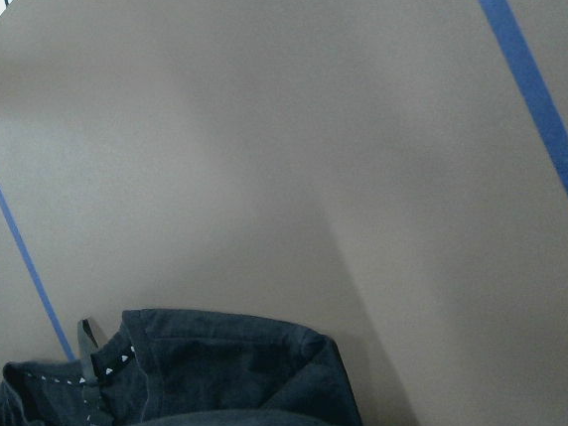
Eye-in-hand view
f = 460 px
which one closer to camera, the spot at pixel x=27, y=299 or the spot at pixel x=366, y=196?
Options: the spot at pixel x=366, y=196 | the spot at pixel x=27, y=299
the spot at pixel x=366, y=196
For this image, determine the depth of the spot at pixel x=138, y=265.
Options: 341 mm | 208 mm
341 mm
Give me the direct distance from the spot at pixel x=260, y=97 to the spot at pixel x=366, y=196.
Options: 50 mm | 85 mm
85 mm
Need to know if the spot at pixel x=277, y=193 is further from the camera than the spot at pixel x=518, y=378.
Options: No | Yes
Yes
